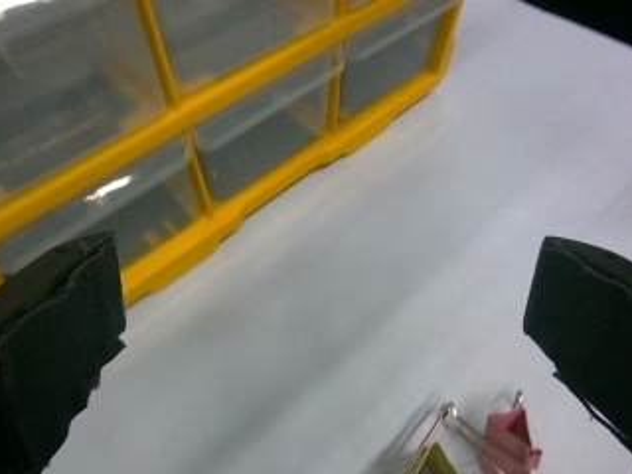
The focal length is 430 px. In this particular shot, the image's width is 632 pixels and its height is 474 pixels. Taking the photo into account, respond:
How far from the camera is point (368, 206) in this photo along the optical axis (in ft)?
1.111

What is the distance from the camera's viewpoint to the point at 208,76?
225mm

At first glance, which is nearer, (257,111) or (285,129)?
(257,111)

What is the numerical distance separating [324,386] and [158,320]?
0.118m

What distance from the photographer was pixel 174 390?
0.849 feet

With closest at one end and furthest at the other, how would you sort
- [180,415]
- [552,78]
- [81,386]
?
[81,386]
[180,415]
[552,78]

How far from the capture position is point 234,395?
259 millimetres

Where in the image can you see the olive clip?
(427, 461)

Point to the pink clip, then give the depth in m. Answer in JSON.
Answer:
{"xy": [512, 439], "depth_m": 0.214}

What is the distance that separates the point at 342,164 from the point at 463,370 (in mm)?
182

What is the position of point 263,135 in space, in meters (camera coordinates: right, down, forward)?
(-0.036, -0.069, 0.291)

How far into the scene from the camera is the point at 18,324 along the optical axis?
0.056 meters

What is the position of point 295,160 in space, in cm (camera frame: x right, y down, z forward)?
(-1.7, -5.9, 33.1)

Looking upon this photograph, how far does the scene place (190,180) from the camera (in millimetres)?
266

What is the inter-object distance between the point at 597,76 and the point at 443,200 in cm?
22.6

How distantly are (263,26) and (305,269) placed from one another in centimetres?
15.9

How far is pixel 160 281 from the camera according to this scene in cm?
28.8

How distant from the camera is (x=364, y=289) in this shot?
300 mm

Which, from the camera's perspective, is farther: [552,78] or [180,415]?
[552,78]
